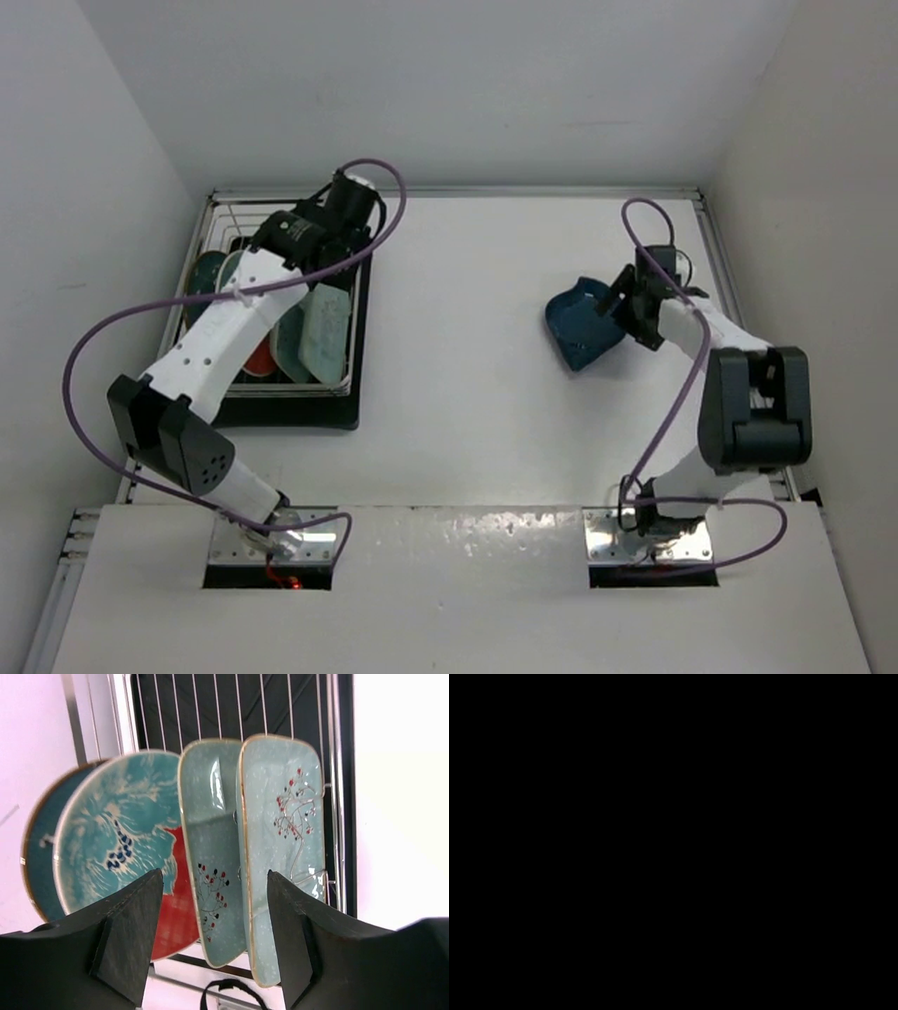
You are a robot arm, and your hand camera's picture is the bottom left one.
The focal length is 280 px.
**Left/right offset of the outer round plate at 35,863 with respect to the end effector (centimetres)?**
16.5 centimetres to the left to line up with the outer round plate at 35,863.

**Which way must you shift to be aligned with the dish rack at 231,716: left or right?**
Hmm, right.

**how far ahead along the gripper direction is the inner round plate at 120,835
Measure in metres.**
That'd be 0.096 metres.

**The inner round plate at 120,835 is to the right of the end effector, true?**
No.

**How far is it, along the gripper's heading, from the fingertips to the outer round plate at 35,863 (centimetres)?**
6.2 centimetres.

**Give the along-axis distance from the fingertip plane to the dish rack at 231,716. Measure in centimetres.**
Around 27.6 centimetres forward.

